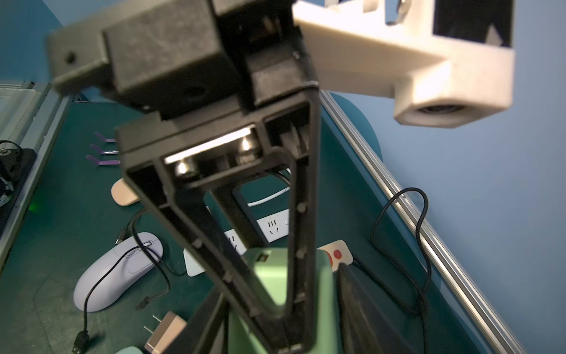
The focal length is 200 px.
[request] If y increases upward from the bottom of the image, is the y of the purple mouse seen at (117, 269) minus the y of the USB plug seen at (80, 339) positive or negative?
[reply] positive
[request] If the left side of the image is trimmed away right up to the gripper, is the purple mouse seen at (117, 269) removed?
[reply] yes
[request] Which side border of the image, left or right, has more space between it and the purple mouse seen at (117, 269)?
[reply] right
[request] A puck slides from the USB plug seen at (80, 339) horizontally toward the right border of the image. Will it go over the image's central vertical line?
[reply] yes
